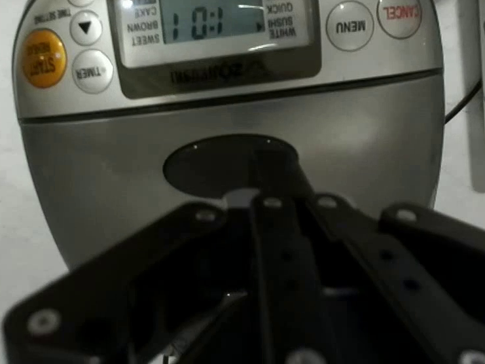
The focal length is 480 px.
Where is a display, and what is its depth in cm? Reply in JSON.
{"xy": [213, 9], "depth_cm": 21.2}
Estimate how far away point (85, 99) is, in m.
0.223
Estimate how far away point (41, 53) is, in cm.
22.8
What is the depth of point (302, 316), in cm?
7.8
